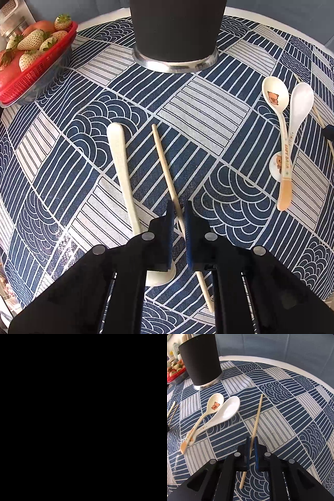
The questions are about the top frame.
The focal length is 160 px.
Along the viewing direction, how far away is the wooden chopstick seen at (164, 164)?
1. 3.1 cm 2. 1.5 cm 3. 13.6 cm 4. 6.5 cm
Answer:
3
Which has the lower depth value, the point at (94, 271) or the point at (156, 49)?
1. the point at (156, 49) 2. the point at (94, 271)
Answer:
2
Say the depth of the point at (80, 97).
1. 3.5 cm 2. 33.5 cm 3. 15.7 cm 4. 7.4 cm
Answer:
3
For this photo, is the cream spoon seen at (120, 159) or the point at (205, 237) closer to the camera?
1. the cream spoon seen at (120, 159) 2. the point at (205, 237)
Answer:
2
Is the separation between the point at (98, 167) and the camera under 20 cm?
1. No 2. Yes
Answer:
2
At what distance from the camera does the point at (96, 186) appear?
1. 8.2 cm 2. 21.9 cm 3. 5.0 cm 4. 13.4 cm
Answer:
4
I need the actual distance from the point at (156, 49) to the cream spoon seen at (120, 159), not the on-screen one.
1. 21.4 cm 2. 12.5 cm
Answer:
2
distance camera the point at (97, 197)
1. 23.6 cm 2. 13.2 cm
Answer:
2
